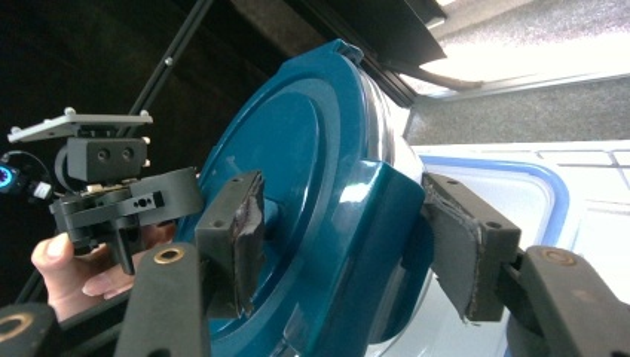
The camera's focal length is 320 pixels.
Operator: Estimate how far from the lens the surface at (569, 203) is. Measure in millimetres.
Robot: About 111 millimetres.
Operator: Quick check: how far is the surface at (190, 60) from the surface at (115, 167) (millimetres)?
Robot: About 1013 millimetres.
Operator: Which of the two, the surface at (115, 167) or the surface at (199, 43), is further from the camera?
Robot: The surface at (199, 43).
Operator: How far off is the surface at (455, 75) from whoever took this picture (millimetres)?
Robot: About 1440 millimetres.
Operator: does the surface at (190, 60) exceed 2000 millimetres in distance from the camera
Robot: No.
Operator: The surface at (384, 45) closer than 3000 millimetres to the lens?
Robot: Yes.
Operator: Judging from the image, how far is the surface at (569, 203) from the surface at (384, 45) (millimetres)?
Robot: About 1427 millimetres.
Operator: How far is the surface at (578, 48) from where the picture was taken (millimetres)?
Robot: About 1069 millimetres.
